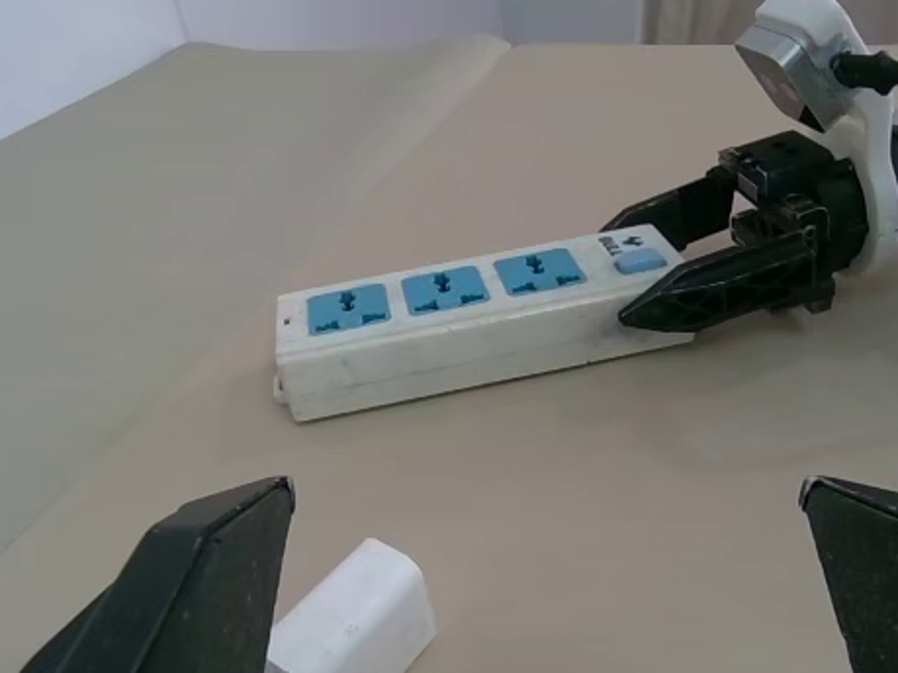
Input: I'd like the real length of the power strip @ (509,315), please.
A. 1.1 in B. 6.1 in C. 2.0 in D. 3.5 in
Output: B
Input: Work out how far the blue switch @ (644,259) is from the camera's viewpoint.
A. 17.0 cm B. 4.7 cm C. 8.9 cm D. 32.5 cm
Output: D
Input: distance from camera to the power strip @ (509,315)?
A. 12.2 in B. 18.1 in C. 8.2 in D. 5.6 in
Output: A
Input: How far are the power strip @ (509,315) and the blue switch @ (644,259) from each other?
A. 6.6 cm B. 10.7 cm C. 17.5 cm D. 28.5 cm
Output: A
